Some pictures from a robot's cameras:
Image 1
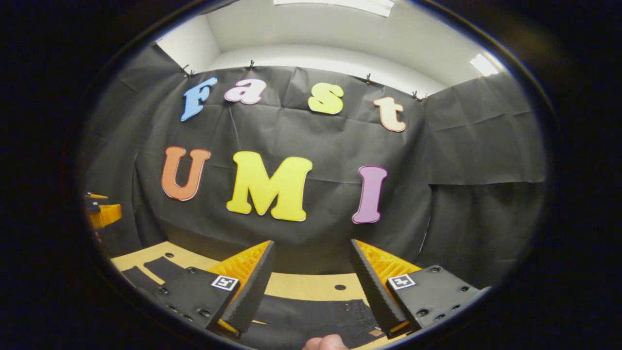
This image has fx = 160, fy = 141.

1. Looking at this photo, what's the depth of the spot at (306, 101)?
About 0.829 metres
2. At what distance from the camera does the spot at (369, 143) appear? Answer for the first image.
About 0.801 metres
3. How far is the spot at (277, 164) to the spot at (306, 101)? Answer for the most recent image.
About 0.479 metres
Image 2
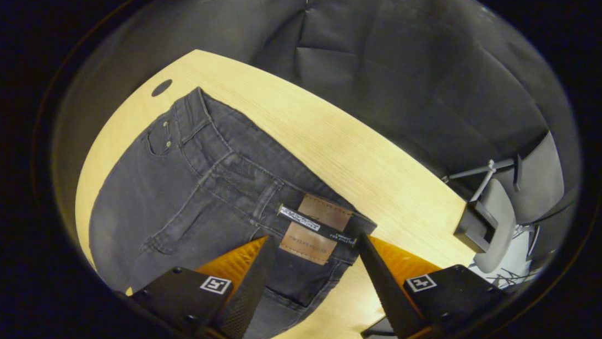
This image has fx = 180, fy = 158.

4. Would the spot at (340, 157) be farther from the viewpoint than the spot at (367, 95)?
Nope
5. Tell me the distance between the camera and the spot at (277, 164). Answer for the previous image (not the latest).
About 0.711 metres
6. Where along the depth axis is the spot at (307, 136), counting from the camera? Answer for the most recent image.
About 0.199 metres
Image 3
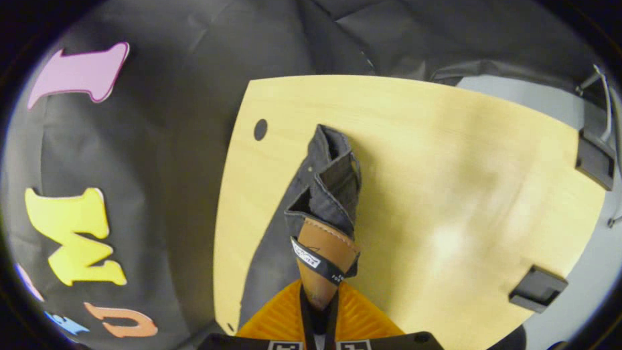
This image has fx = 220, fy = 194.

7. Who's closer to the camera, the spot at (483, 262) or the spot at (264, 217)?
The spot at (483, 262)
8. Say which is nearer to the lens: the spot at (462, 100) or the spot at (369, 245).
The spot at (462, 100)
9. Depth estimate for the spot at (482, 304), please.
About 0.169 metres
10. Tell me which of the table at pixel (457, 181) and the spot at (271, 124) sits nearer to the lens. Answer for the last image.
The table at pixel (457, 181)
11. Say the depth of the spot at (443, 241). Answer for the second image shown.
About 0.153 metres
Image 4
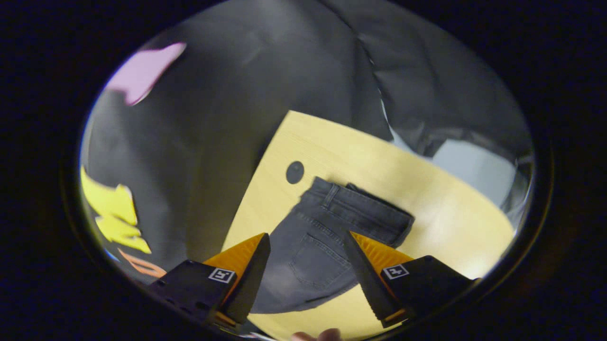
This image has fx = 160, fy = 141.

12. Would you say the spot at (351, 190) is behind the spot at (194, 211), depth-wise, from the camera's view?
Nope
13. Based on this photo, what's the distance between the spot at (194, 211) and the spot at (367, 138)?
About 0.492 metres
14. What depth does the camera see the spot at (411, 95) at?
About 0.465 metres
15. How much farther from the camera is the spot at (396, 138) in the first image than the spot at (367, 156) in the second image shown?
0.630 metres
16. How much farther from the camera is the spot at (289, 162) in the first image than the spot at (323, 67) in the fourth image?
0.381 metres
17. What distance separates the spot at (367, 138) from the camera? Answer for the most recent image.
About 0.253 metres
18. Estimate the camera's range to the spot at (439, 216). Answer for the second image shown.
About 0.164 metres
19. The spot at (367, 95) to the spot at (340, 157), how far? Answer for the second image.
About 0.674 metres
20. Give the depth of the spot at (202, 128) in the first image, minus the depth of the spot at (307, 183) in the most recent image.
0.339 metres
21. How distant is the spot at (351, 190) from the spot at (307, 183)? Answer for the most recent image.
About 0.104 metres
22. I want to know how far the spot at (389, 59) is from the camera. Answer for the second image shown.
About 0.479 metres
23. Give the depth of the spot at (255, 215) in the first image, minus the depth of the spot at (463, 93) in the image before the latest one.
0.435 metres
